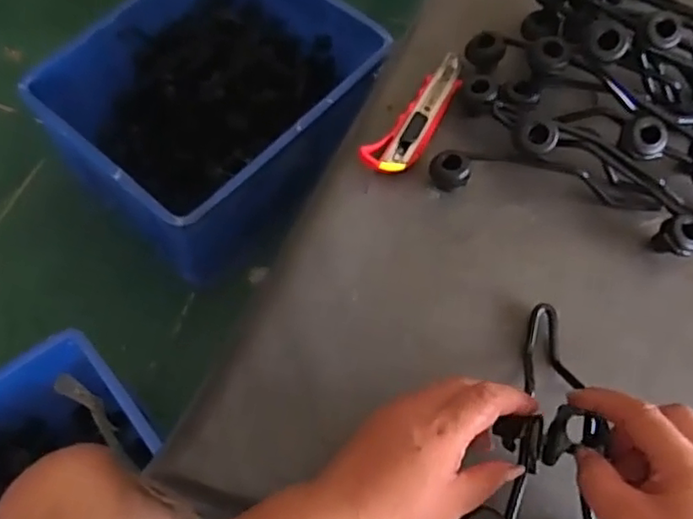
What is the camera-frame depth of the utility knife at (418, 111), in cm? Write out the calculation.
Edges: (459, 58), (362, 162)
True size across the view ≈ 13.0 cm
Apparent size = sqrt((459 - 362)^2 + (162 - 58)^2) = 142 px
Focal length ≈ 610 px
Distance from the camera = focal length * true size / apparent size = 610 * 13.0 / 142 = 55.8 cm
